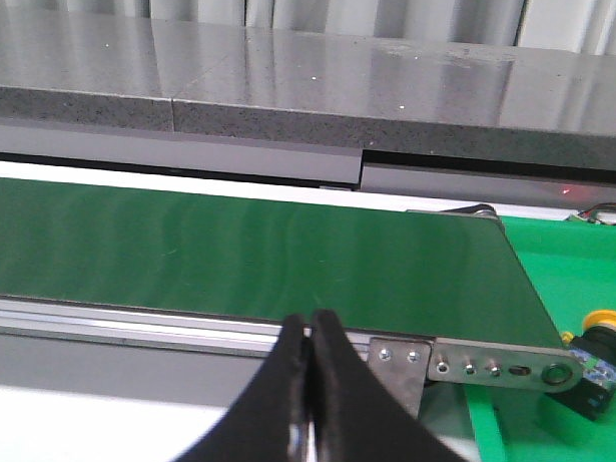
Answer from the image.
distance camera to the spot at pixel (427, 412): 32 cm
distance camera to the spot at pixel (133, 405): 31 cm
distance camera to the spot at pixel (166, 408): 31 cm
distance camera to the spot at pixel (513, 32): 105 cm
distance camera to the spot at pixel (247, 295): 30 cm
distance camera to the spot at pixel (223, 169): 59 cm
